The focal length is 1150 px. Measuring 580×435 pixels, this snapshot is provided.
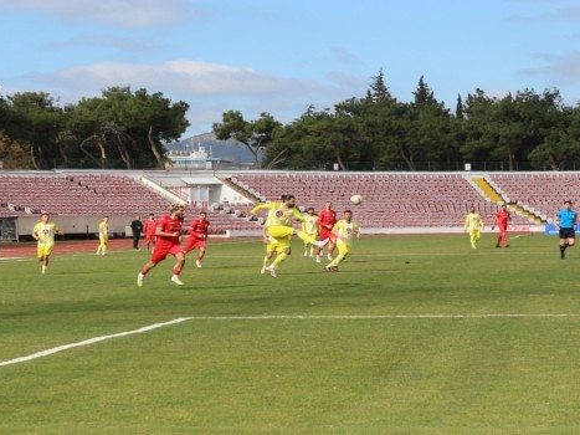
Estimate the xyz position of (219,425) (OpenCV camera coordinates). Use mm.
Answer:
(-543, 1595, 8831)

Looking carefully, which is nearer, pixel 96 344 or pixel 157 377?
pixel 157 377

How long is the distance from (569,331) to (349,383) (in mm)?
5691

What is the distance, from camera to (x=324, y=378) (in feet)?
37.0

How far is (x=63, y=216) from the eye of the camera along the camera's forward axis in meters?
74.4

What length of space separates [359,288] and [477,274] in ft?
20.3

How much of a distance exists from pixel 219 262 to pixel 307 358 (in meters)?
27.1

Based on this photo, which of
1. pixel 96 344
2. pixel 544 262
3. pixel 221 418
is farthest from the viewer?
pixel 544 262

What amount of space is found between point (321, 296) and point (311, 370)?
1118cm

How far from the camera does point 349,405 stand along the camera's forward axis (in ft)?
31.8

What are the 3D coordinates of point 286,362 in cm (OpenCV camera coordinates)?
(-4, 157, 1256)

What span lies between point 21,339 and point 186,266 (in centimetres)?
2213

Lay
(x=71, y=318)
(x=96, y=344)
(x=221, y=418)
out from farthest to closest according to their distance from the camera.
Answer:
(x=71, y=318) → (x=96, y=344) → (x=221, y=418)

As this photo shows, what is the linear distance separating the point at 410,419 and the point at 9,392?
12.5 ft

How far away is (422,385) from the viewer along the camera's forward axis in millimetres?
10773

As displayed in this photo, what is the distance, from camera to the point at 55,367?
12214 mm

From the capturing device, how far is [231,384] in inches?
430

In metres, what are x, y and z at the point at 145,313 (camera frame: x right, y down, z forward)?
(-2.40, 1.61, 19.18)

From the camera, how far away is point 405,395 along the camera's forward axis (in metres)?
10.2

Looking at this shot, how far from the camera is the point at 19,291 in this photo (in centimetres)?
2591

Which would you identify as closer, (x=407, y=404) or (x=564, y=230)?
(x=407, y=404)

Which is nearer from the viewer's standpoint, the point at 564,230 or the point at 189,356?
the point at 189,356

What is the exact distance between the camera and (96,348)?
13992 millimetres
